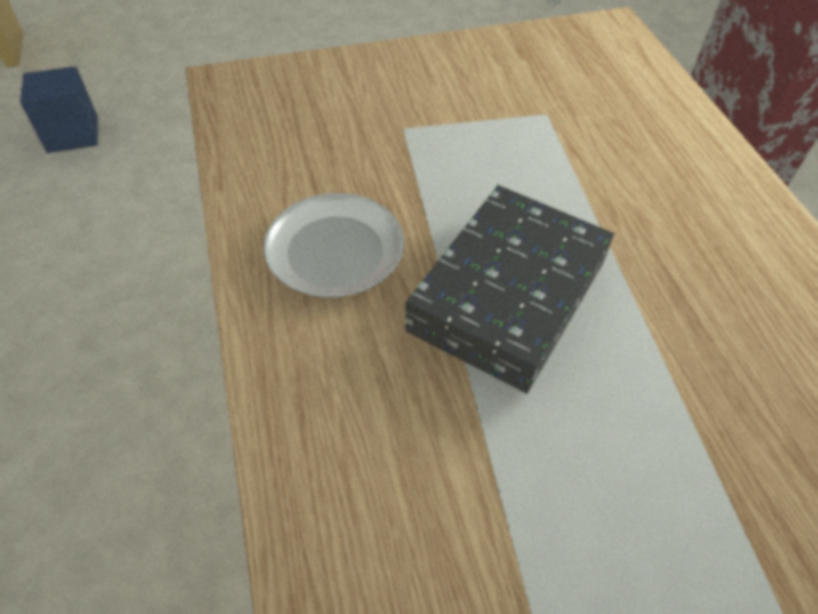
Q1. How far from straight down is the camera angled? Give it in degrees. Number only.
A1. 37

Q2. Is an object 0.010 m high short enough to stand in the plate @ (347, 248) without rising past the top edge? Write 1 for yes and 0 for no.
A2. 1

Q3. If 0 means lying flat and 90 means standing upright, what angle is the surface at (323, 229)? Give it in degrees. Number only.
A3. 0

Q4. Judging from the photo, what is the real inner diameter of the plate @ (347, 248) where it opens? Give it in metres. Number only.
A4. 0.157

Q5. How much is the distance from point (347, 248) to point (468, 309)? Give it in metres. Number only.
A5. 0.188

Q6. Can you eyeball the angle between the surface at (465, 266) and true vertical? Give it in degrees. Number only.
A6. 90

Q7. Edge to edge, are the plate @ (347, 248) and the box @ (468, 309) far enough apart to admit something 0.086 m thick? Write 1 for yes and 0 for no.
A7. 0

